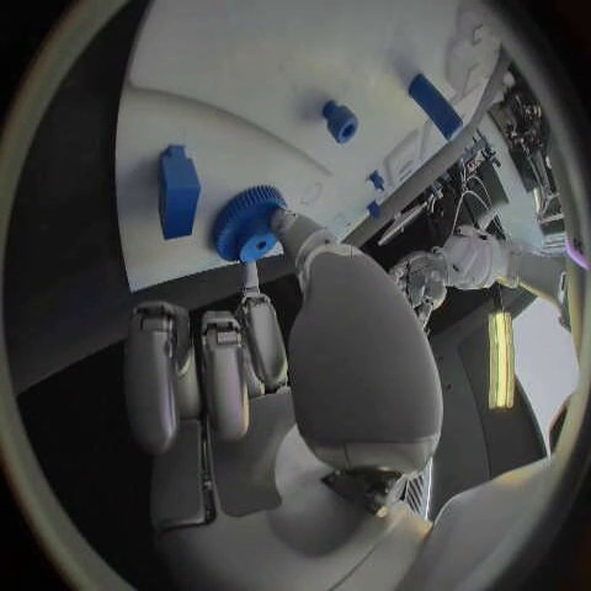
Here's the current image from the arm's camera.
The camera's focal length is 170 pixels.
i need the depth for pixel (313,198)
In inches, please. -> about 6.2 inches
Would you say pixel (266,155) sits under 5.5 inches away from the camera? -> yes
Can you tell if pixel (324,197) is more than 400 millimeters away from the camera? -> no
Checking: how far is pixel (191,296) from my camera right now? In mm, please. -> about 193 millimeters
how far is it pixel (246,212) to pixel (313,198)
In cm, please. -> about 8.4 centimeters
